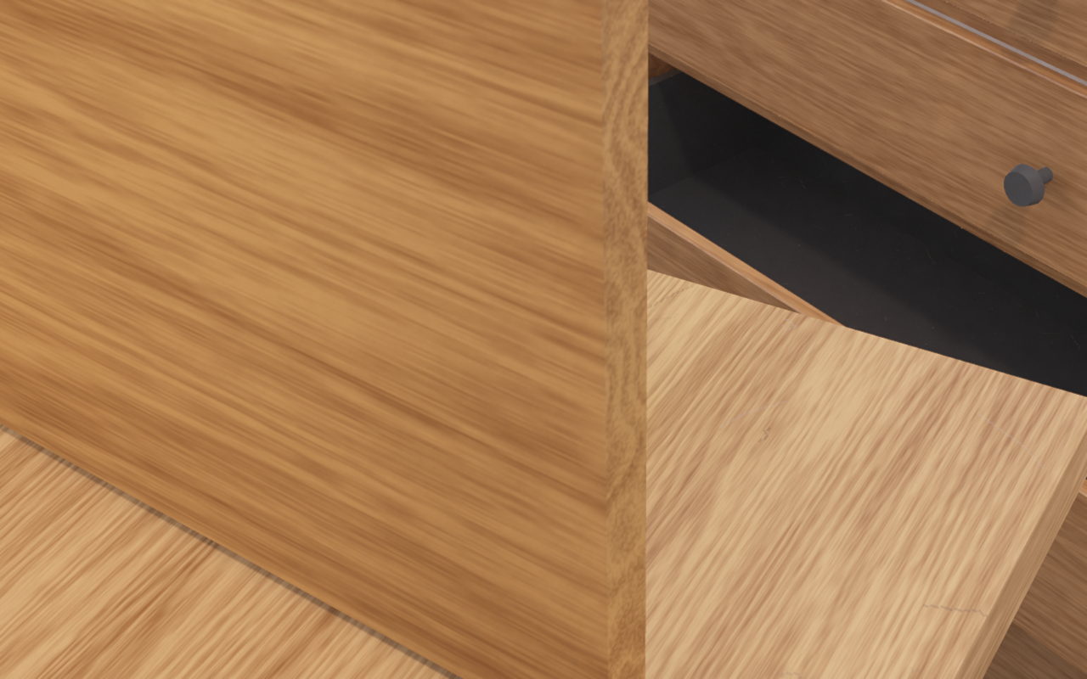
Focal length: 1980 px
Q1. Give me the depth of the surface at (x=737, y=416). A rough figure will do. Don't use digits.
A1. fifty-four centimetres

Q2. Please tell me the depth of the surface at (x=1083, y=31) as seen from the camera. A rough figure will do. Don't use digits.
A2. one hundred twenty centimetres

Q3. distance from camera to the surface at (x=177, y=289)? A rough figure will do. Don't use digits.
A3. forty-five centimetres

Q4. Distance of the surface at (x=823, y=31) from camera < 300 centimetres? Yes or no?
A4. yes

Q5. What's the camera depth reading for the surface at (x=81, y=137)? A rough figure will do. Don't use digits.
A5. forty-four centimetres

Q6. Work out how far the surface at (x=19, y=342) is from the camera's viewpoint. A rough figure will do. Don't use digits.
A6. fifty-one centimetres

